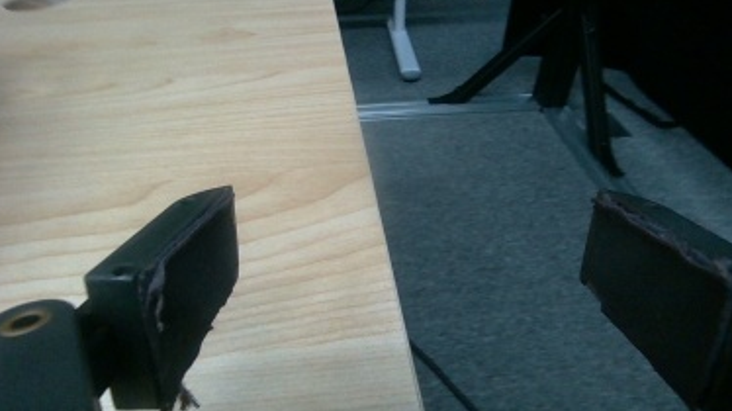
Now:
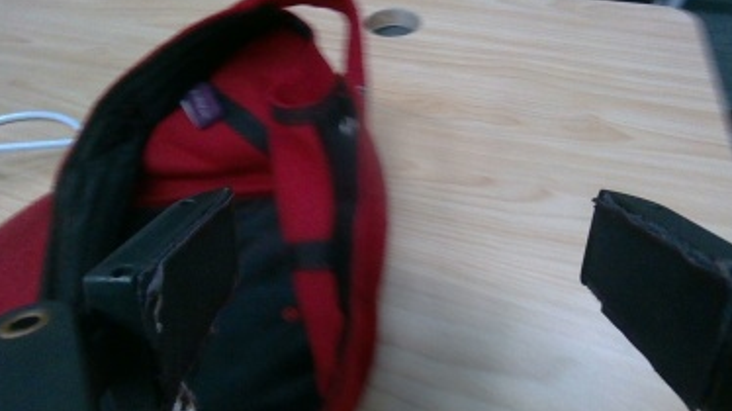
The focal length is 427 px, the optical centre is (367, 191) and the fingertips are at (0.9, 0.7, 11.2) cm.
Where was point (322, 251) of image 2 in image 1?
out of view
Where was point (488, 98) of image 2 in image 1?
[127, 33]
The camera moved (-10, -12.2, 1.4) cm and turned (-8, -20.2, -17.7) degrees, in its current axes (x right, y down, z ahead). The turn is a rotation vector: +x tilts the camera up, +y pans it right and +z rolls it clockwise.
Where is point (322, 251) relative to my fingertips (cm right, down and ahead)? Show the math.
Match in image 1: out of view, so can't triangulate
Depth by eye ≈ 20.0 cm
Right of the camera = (x − centre x) × depth ÷ focal length = (322 − 367) × 20.0 ÷ 427 = -2.1 cm
Down from the camera = (y − centre y) × depth ÷ focal length = (251 − 191) × 20.0 ÷ 427 = 2.8 cm
Offset = (right, down, depth) − fingertips = (-2.1, 2.8, 20.0) − (0.9, 0.7, 11.2) = (-3.0, 2.1, 8.8) cm
Between the fingers? no
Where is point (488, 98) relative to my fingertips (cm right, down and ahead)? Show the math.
Match in image 1: (127, 33)
Lens distortion: small
Without the rotation = (127, 33) rotated by (8, 20.2, 17.7) degrees = (350, -60)
Shift in y = -60 − 98 = -158 px
Pixels from centre = -60 − 191 = -251 px
Depth = (focal length × move down − pixels from centre × move ahead) ÷ shift = (427 × (-12.2) − (-251) × 1.4) ÷ (-158) = (-5209.4 − (-351.4)) ÷ (-158) = -4858 ÷ (-158) = 30.7 cm
Right of the camera = (x − centre x) × depth ÷ focal length = (488 − 367) × 30.7 ÷ 427 = 8.7 cm
Down from the camera = (y − centre y) × depth ÷ focal length = (98 − 191) × 30.7 ÷ 427 = -6.7 cm
Offset = (right, down, depth) − fingertips = (8.7, -6.7, 30.7) − (0.9, 0.7, 11.2) = (7.8, -7.4, 19.5) cm
Between the fingers? no
